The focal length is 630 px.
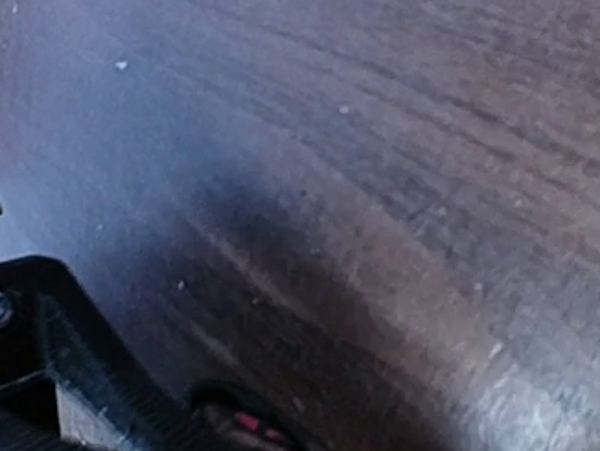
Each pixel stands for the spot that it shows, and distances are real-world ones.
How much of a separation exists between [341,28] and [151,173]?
66 mm

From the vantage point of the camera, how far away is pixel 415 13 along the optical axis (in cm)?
8.1

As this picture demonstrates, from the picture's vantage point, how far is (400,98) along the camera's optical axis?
0.085 m

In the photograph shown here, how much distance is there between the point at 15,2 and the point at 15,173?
7.3 cm

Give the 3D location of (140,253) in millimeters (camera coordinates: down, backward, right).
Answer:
(7, -148, -38)

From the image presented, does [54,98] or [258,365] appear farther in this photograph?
[54,98]

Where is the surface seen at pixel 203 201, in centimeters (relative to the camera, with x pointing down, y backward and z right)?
(-0.5, -12.5, -1.9)

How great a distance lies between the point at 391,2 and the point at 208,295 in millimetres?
69

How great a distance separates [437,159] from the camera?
0.081 m

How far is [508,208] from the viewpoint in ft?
0.238

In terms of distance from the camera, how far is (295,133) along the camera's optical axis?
0.334 ft

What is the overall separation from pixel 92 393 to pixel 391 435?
2.12 inches

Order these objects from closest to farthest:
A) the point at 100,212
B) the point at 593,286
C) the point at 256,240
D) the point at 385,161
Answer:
the point at 593,286 → the point at 385,161 → the point at 256,240 → the point at 100,212

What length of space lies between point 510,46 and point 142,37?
98 mm

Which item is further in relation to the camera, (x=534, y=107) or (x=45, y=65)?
(x=45, y=65)

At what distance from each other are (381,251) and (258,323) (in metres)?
0.034

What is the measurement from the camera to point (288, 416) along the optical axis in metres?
0.108

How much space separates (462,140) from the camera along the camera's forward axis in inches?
3.03

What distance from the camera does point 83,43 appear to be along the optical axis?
172mm

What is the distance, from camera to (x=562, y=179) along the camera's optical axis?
0.219 feet

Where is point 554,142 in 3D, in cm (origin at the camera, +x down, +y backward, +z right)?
(-0.9, -6.7, 2.9)

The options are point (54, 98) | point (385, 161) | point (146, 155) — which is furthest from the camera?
point (54, 98)

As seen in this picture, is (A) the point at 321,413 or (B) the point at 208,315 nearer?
(A) the point at 321,413
